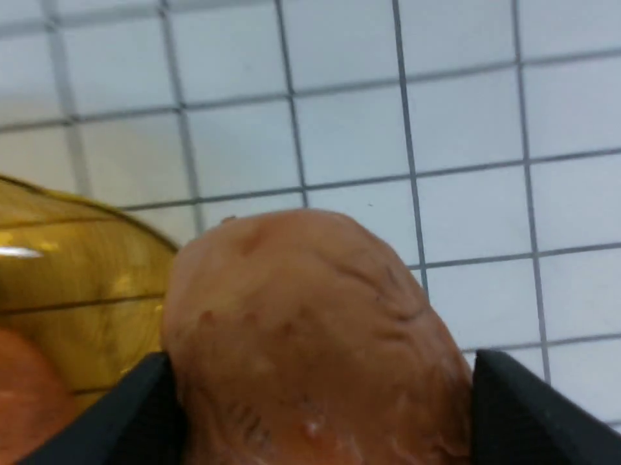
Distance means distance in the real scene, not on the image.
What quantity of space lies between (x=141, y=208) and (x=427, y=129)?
0.412ft

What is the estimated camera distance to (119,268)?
0.822ft

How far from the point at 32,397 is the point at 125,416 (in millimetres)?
156

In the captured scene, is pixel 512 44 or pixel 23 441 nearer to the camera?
pixel 23 441

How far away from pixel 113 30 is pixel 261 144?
0.077 m

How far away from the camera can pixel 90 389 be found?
25.6cm

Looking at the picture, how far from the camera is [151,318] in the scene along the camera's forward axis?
0.832 ft

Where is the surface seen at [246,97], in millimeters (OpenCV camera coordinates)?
(-27, -57, 246)

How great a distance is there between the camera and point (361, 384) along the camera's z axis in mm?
100

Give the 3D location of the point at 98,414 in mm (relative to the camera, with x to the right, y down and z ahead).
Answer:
(-33, 28, 90)

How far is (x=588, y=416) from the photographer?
8.7 cm

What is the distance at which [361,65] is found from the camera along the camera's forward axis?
0.799 feet

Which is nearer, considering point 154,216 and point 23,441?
point 23,441

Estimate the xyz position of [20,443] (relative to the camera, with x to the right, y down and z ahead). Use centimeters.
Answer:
(-10.9, 7.9, 21.9)

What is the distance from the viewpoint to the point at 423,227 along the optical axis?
250 mm

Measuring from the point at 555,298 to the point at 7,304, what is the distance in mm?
235

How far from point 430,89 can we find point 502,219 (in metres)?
0.062

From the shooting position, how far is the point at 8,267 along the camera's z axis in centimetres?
24.8

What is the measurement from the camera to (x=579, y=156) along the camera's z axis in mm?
245

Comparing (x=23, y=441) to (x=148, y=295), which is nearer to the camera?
(x=23, y=441)
